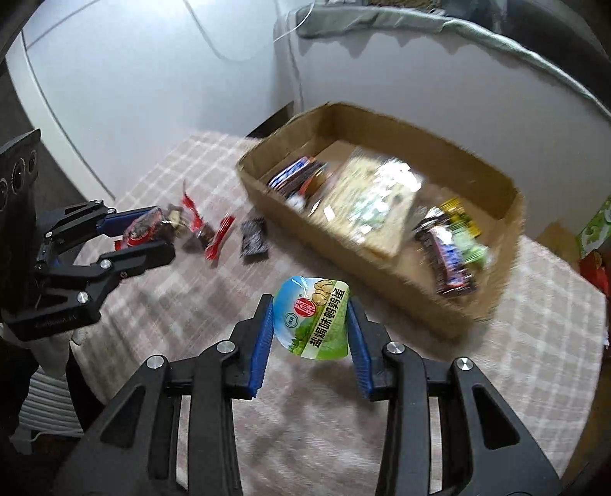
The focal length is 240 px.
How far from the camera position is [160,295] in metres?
0.223

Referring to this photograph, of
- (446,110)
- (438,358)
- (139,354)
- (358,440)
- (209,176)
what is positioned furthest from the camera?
(446,110)

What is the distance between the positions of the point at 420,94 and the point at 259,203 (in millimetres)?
541

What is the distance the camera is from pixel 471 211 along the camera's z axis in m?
0.218

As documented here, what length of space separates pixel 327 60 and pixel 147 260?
683mm

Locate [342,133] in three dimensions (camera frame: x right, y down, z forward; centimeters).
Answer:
(5.1, -15.6, 29.6)

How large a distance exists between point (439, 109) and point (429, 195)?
0.431 metres

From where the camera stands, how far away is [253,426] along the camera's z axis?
14.9 centimetres

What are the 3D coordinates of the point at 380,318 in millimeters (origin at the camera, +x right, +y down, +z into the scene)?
(63, 59, 187)

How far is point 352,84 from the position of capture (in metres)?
0.549

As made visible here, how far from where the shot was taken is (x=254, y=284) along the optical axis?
0.724 feet

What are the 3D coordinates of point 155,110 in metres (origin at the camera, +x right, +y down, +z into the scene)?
(-0.298, -0.270, 0.342)

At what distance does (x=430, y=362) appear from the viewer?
0.072 meters

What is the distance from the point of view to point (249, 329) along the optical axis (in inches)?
3.53

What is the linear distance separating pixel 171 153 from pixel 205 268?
0.959 ft

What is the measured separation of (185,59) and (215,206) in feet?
1.208

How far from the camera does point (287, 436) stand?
14.3 cm

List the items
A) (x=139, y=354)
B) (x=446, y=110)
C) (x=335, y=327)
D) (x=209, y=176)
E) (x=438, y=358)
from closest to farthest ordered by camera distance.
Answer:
(x=335, y=327) < (x=438, y=358) < (x=139, y=354) < (x=209, y=176) < (x=446, y=110)

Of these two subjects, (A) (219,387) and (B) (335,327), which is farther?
(B) (335,327)

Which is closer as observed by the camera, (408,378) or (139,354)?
(408,378)

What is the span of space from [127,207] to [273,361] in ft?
1.163

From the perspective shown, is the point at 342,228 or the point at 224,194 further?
the point at 224,194

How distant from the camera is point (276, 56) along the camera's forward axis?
1.731 feet
